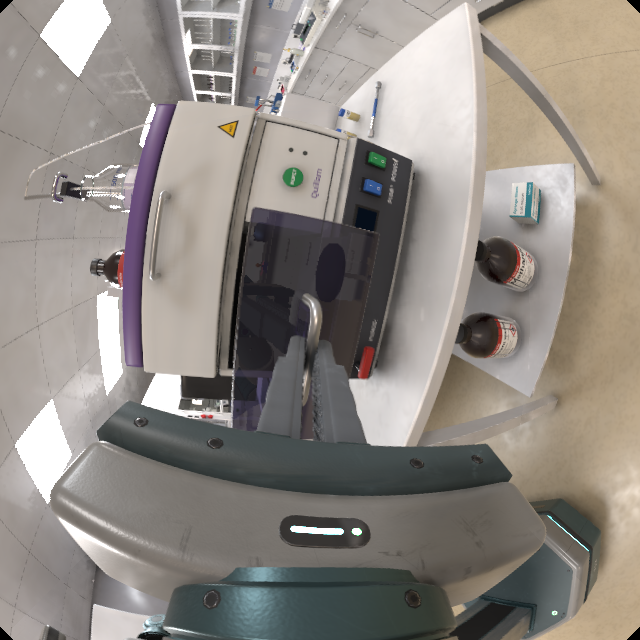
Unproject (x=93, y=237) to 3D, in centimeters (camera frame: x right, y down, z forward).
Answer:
(-217.2, -79.1, 182.5)

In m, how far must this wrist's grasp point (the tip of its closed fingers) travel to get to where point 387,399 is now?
0.267

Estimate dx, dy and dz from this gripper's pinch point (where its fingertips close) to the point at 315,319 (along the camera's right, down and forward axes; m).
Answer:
(0.006, -0.026, -0.028)

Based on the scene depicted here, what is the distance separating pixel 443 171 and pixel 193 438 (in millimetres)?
418

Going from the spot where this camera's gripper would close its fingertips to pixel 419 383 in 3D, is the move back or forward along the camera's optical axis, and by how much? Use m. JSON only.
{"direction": "forward", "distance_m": 0.146}

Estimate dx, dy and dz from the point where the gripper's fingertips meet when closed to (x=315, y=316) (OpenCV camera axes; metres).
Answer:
(0.006, -0.028, -0.027)

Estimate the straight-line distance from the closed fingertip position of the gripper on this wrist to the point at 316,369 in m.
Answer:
0.038

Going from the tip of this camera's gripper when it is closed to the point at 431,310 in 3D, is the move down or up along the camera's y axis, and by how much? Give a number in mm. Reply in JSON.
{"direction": "up", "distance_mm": 38}

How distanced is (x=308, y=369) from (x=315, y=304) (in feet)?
0.151

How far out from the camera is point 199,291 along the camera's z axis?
31.4cm

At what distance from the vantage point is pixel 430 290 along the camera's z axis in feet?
1.144

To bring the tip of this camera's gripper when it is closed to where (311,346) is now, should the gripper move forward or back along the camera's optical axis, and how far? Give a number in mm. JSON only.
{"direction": "back", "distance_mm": 24}

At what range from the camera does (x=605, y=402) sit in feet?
1.572

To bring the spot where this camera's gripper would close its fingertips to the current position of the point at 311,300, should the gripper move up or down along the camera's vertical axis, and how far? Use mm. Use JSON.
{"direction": "up", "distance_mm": 39}

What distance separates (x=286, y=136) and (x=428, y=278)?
0.280m

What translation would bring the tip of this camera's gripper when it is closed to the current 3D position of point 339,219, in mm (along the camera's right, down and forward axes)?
(36, -167, 150)

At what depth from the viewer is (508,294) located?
2.574 feet

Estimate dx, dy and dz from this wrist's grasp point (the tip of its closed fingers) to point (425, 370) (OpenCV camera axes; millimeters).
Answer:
(154, 44, 138)

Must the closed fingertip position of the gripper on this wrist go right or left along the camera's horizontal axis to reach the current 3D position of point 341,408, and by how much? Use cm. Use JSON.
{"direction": "right", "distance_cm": 1.8}

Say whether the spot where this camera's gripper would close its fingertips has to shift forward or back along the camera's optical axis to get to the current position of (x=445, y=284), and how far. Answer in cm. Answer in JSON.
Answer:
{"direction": "forward", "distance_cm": 11.5}
